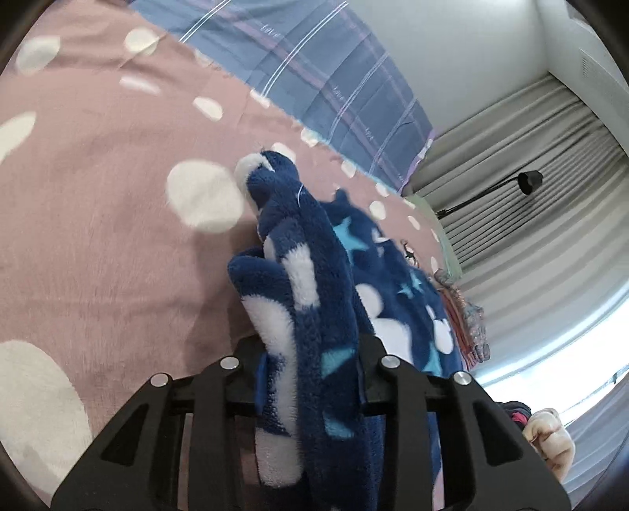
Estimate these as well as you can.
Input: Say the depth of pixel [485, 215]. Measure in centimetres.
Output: 112.6
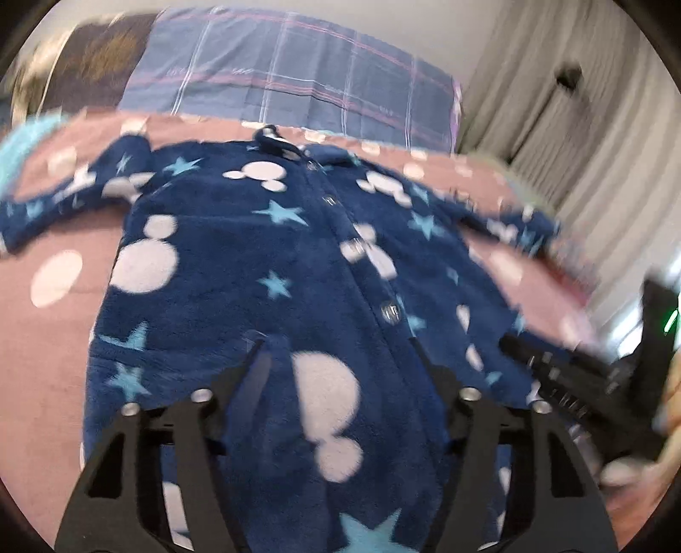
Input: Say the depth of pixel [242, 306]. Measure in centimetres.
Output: 17.3
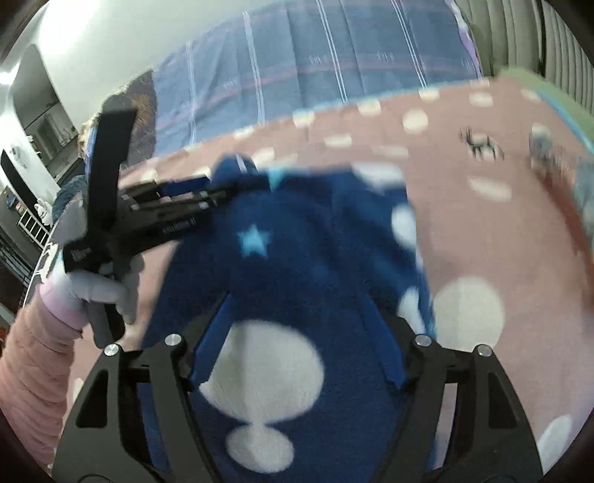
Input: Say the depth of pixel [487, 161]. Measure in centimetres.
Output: 27.2
